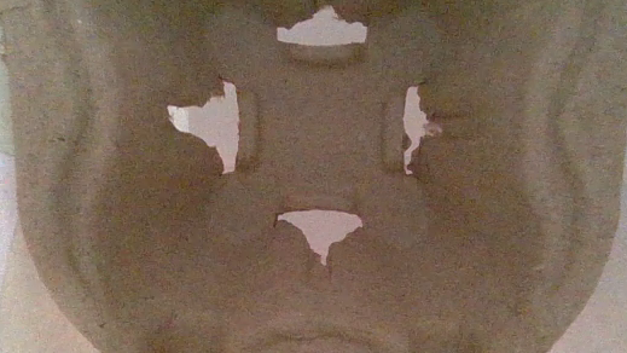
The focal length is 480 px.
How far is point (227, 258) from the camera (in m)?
0.098
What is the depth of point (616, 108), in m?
0.078
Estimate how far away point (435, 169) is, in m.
0.097
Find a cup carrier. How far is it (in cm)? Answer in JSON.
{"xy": [314, 160], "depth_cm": 9.8}
